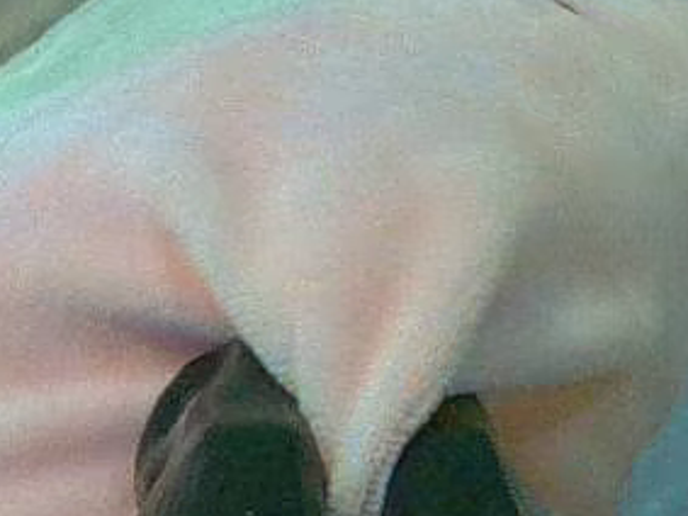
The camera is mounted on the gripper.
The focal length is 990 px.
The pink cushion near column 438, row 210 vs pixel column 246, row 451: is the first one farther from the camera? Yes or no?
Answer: Yes.
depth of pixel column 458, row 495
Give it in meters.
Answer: Approximately 0.068 m.
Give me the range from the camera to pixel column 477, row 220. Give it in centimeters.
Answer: Roughly 9.4 cm from the viewpoint.
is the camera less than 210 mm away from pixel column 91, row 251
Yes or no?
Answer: Yes.
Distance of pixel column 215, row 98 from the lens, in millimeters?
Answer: About 123 mm.
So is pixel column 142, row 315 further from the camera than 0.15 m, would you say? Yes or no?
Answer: No.
